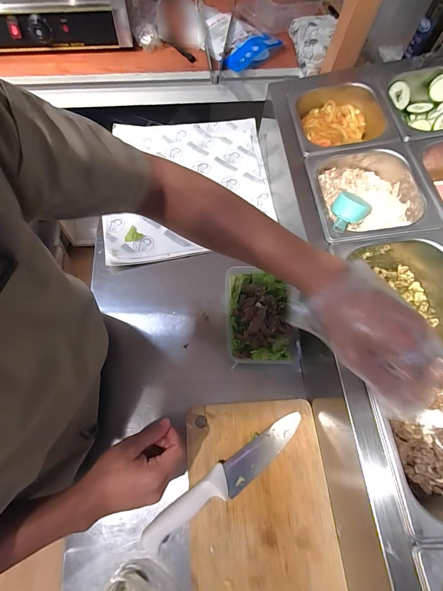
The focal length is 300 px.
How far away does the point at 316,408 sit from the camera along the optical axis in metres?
0.513

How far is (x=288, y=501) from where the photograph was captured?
18.00 inches

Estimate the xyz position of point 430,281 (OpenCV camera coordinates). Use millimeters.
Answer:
(316, -23, 493)

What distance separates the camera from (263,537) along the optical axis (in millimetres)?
442

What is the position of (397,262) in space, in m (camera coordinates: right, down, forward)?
(0.273, -0.054, 0.500)

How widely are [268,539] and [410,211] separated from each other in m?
0.531

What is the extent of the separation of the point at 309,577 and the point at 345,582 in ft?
0.144

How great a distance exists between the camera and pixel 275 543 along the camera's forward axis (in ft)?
1.450

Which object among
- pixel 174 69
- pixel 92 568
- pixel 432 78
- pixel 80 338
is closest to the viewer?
pixel 80 338

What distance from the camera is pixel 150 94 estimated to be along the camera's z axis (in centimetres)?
79.2

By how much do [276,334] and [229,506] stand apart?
10.09 inches

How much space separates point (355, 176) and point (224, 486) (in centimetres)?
54.2

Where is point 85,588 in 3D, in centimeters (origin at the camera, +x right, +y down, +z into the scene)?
(-18.4, 38.9, 41.1)

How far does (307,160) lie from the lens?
532 mm

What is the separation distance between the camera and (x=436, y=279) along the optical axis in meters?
0.480

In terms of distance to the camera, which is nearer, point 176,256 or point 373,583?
point 373,583

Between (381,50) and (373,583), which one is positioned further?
(381,50)

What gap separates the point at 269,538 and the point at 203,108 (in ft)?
3.184

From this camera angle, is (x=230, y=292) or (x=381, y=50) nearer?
(x=230, y=292)

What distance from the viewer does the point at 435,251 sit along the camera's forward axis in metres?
0.456

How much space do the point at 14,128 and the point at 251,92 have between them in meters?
0.797

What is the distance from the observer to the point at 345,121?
619 mm

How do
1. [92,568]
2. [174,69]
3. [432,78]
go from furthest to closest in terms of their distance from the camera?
[174,69] > [432,78] > [92,568]
